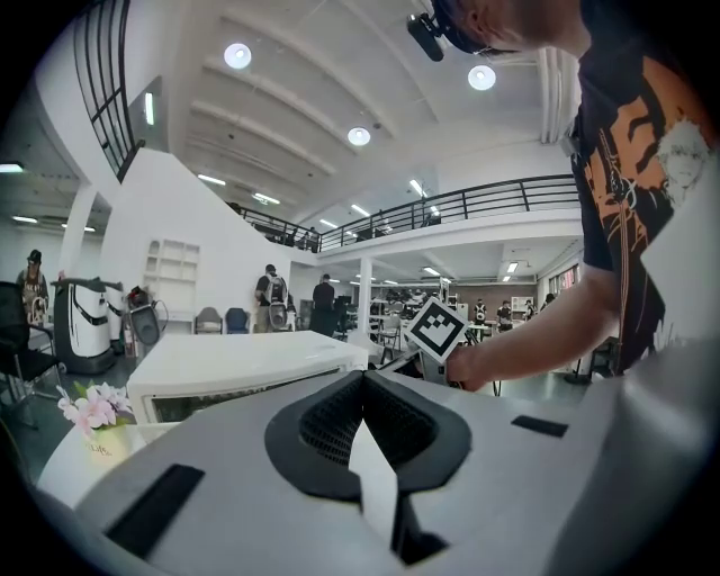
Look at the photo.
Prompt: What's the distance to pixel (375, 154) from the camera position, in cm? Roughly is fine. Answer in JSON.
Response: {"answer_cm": 346}

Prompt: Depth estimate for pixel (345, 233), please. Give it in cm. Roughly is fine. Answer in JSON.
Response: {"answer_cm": 507}

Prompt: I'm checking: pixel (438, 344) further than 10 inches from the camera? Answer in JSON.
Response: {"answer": false}

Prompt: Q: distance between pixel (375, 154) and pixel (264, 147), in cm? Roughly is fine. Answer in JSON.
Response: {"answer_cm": 295}

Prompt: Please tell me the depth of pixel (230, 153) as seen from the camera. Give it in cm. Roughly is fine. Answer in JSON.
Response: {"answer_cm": 330}

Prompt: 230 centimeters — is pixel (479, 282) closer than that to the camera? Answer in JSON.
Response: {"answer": false}

